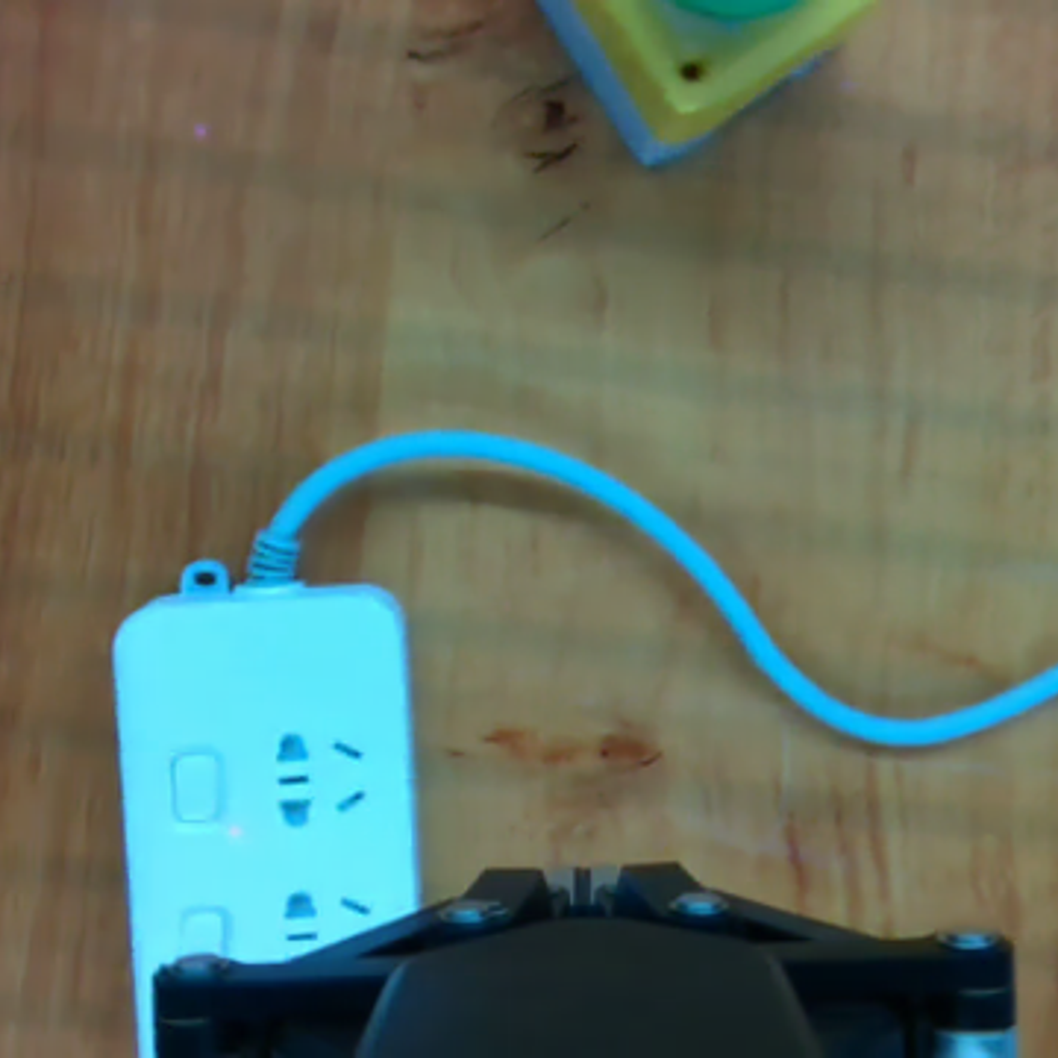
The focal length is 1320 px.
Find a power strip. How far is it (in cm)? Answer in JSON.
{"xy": [265, 700], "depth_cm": 35.1}
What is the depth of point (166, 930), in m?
0.351
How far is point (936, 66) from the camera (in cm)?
38.7
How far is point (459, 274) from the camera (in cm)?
37.7
